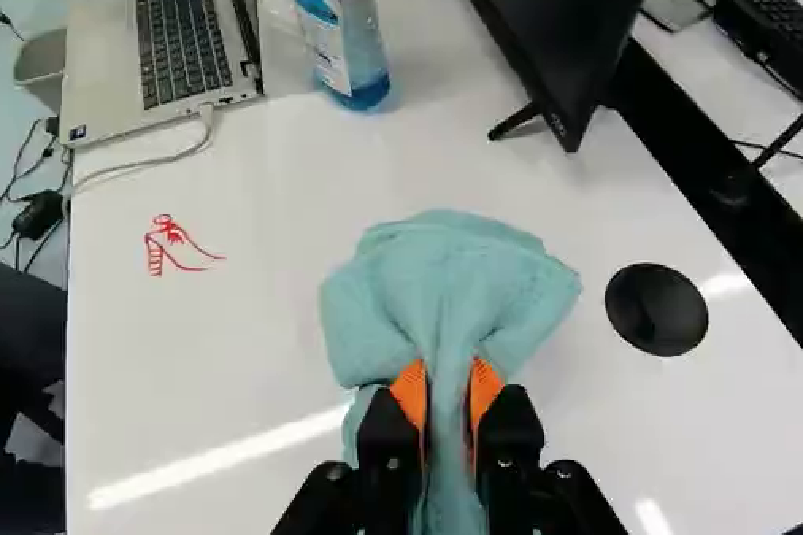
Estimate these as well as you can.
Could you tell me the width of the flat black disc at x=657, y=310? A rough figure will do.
I'd say 9 centimetres.

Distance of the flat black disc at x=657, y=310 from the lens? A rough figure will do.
It's roughly 34 centimetres from the lens.

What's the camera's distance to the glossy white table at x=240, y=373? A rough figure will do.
About 32 centimetres.

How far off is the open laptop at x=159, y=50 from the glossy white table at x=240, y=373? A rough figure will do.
It comes to 44 centimetres.

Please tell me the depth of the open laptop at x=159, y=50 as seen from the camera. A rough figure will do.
46 centimetres, roughly.

